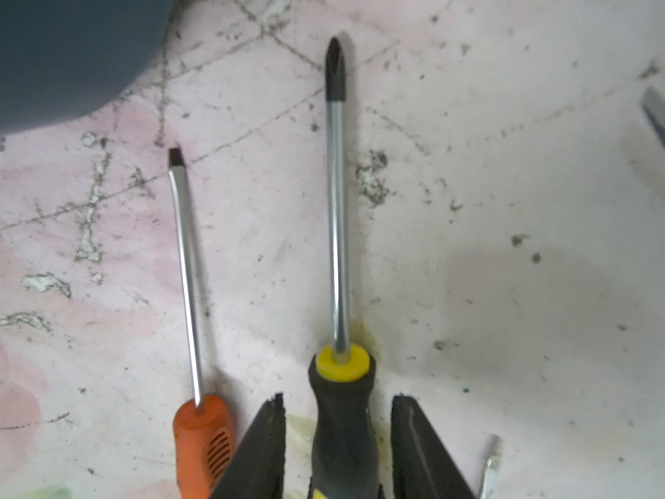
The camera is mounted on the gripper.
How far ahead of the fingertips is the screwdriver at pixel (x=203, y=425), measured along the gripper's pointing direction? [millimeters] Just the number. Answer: 8
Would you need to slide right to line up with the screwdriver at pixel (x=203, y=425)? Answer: no
